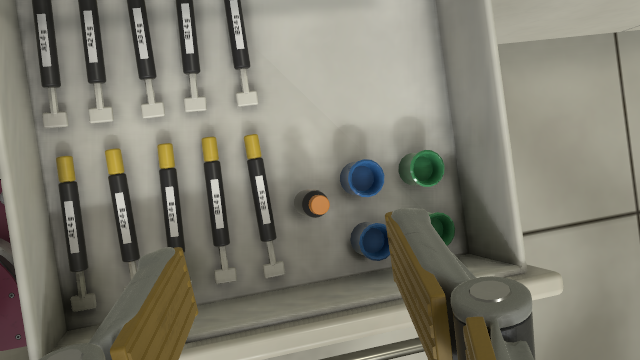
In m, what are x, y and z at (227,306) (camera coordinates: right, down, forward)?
(-0.074, 0.101, 0.453)

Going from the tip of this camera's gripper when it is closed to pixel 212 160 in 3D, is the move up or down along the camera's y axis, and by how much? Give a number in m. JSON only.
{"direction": "up", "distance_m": 0.048}

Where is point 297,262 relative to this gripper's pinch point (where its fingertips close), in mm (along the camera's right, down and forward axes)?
(-10, 39, 322)

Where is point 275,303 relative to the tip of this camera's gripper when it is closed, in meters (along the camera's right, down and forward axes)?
(-0.025, 0.064, 0.271)

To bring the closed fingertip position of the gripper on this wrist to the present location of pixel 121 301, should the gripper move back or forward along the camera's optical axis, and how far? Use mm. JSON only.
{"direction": "back", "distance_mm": 18}

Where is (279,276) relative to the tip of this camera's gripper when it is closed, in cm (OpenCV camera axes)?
(-2.6, 5.1, 31.8)

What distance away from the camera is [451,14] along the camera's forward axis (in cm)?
49.5

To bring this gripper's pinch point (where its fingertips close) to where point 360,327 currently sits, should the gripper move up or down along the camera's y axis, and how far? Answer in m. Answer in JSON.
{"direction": "down", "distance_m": 0.073}

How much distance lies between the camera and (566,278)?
1256 mm

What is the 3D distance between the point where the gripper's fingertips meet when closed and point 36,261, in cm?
29.2

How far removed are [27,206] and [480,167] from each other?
0.352m

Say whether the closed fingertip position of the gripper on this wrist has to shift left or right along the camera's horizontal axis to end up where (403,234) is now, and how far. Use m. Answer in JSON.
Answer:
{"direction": "right", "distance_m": 0.033}

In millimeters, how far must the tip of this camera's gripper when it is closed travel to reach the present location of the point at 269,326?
247

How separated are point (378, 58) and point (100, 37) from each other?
0.765 feet

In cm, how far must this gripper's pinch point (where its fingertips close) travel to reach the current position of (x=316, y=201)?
27.0

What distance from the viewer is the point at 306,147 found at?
0.493 meters

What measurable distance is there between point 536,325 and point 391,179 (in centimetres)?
89.2

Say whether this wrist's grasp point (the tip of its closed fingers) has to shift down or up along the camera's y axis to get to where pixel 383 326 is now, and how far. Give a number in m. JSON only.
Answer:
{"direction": "down", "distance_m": 0.073}

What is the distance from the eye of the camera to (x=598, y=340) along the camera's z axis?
127.4 cm

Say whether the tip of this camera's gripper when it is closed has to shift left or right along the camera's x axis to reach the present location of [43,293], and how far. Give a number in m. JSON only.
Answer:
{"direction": "left", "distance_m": 0.184}
